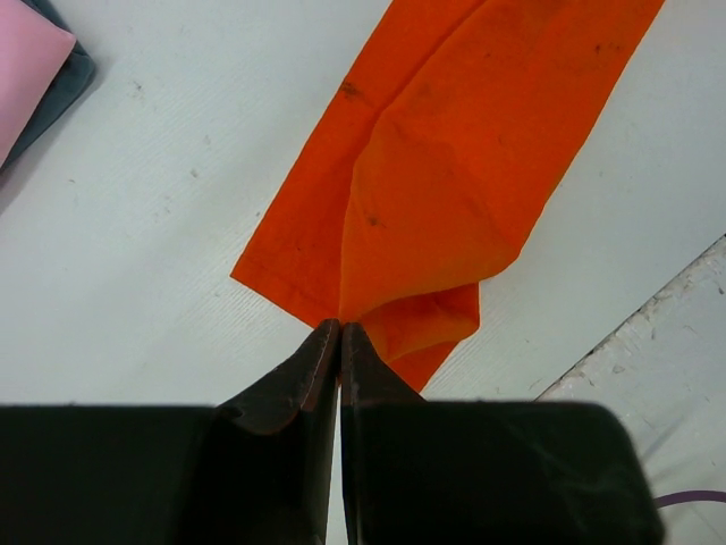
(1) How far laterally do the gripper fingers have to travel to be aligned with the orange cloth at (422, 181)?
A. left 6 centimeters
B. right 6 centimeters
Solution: B
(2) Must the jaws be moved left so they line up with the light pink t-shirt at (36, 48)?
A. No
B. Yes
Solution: B
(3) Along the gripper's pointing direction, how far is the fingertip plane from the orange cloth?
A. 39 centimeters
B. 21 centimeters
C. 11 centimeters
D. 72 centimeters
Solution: B
